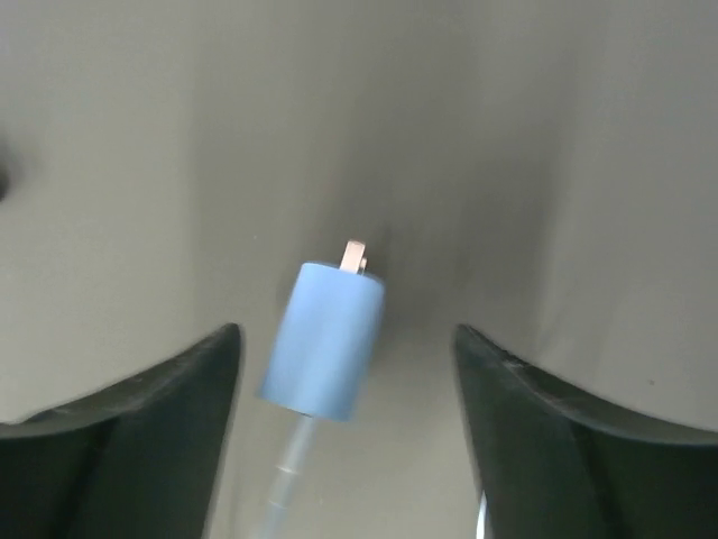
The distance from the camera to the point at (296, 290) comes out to 140 mm.
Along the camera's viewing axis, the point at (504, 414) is 95 mm out.
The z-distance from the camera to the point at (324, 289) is 133 mm.
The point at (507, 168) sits 151 mm from the camera.
